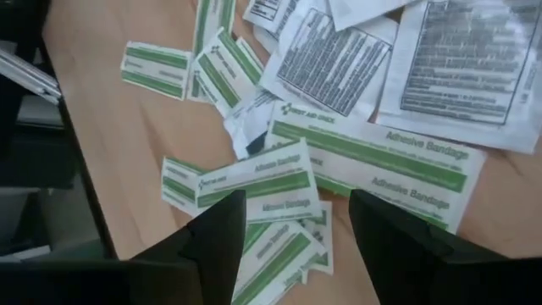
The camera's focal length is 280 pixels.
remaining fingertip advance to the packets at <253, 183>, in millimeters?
39mm more.

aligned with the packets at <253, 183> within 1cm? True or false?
false

